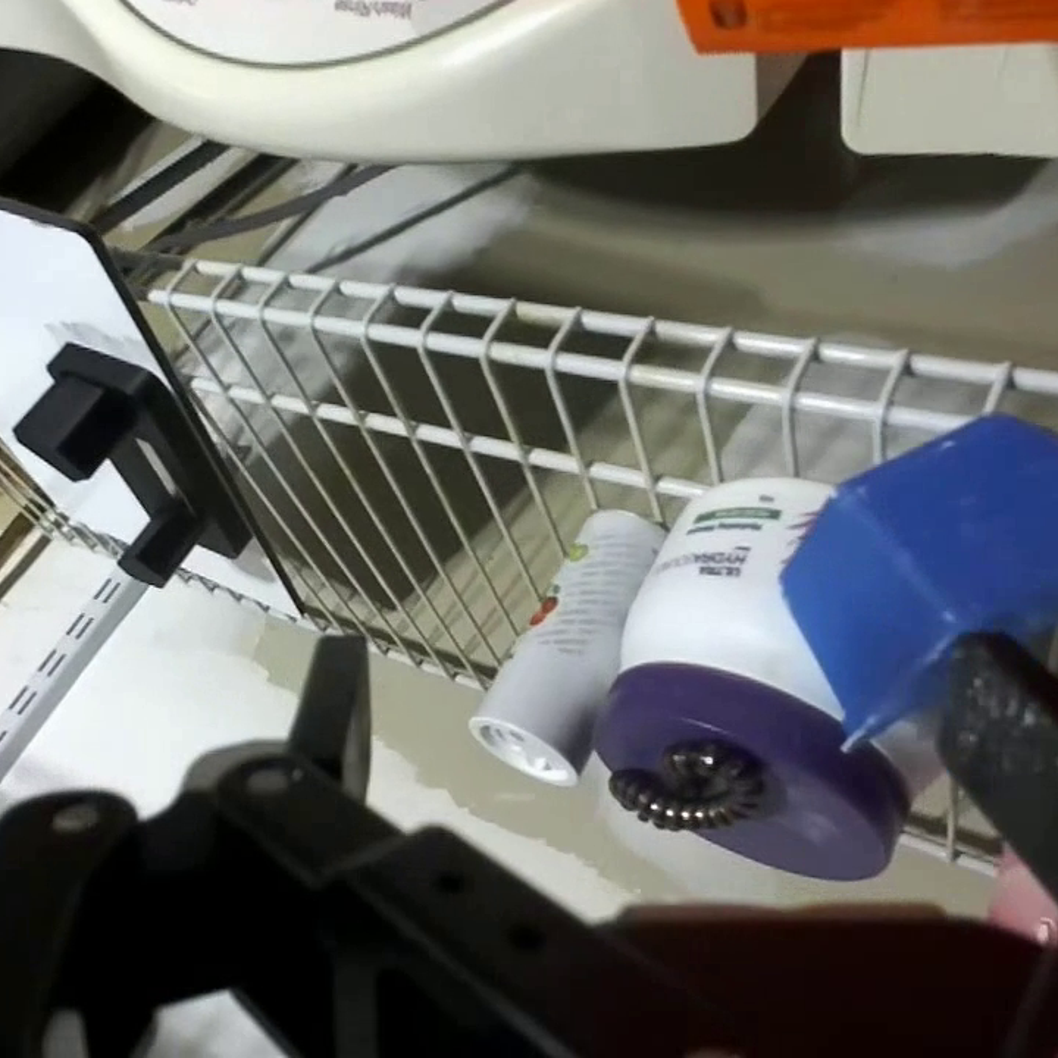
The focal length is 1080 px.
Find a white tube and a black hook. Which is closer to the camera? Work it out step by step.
White tube: at (566, 647), depth ≈ 35.5 cm
Black hook: at (80, 418), depth ≈ 47.1 cm
Depths: 35.5 < 47.1
Closer to the camera: white tube
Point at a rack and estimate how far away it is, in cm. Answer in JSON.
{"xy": [454, 343], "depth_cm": 35.9}
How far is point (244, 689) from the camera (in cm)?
71.2
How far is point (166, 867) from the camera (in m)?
0.110
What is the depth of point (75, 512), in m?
0.692
